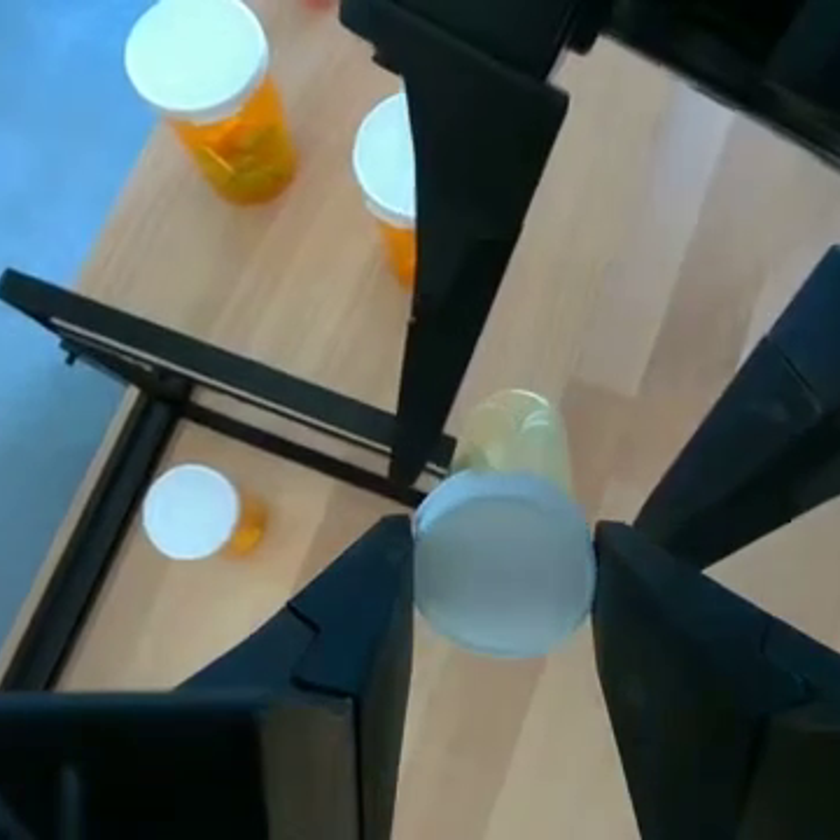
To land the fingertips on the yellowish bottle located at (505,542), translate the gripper 0.2 cm to the left, 0.8 cm up and 1.0 cm back.
